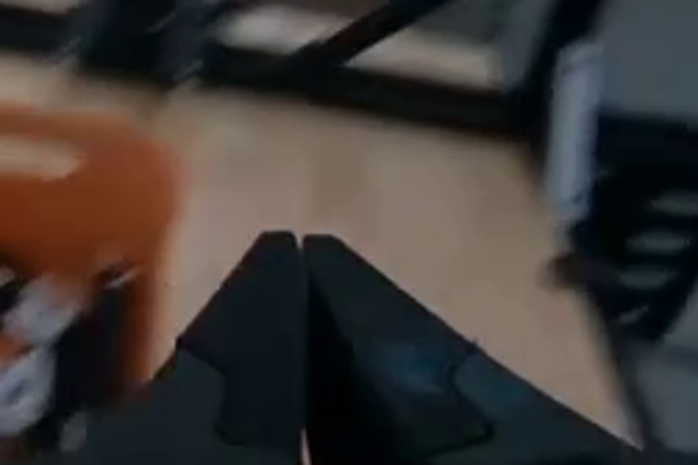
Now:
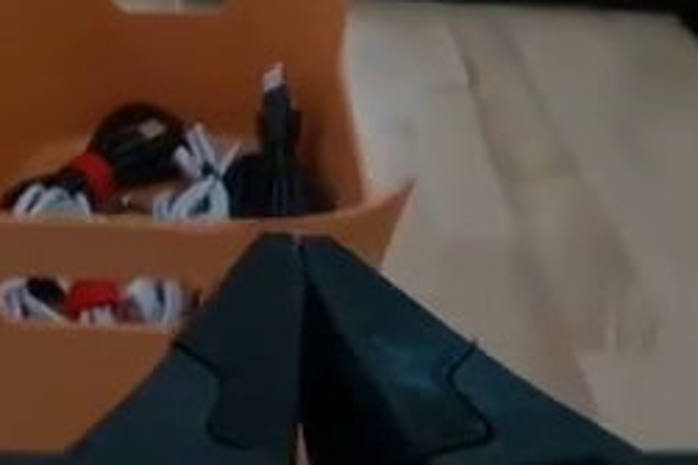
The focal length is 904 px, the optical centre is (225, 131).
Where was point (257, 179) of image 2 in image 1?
[79, 355]
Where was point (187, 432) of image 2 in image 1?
on the gripper
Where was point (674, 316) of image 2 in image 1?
out of view
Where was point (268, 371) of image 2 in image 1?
on the gripper
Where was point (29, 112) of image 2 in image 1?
out of view
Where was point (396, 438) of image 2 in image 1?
on the gripper
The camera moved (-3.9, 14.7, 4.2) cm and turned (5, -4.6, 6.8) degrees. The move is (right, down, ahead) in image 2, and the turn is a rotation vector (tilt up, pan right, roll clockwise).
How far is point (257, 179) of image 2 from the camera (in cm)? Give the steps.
In image 1: (79, 355)
Lens distortion: small
Without the rotation = (79, 355) rotated by (-5, 4.6, -6.8) degrees = (182, 450)
Shift in y = 450 - 179 = 271 px
Pixels from centre = 450 - 131 = 319 px
Depth = (focal length * move down - pixels from centre * move ahead) / shift = (904 * 14.7 - 319 * 4.2) / 271 = (13288.8 - 1339.8) / 271 = 11949 / 271 = 44.1 cm
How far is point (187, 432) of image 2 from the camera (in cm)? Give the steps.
In image 1: it moves with the camera, so can't triangulate
Estimated depth: about 6.2 cm
